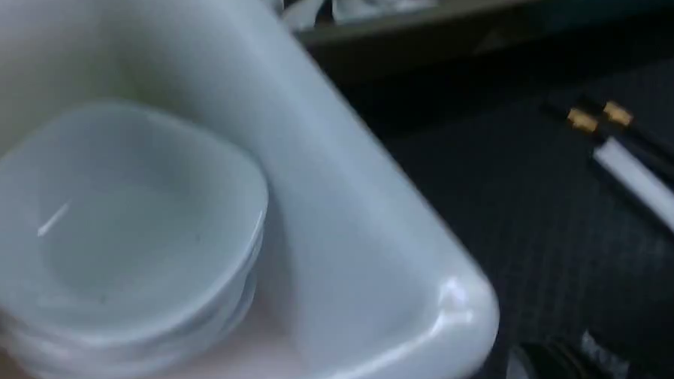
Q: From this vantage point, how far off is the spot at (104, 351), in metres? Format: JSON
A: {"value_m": 0.253}
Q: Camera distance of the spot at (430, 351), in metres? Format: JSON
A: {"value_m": 0.214}
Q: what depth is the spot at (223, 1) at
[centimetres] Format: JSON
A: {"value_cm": 29.3}
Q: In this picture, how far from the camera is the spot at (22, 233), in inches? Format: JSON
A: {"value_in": 11.1}
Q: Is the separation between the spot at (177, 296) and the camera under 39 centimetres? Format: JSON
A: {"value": true}
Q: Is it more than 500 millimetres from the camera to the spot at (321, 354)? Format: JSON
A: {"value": false}
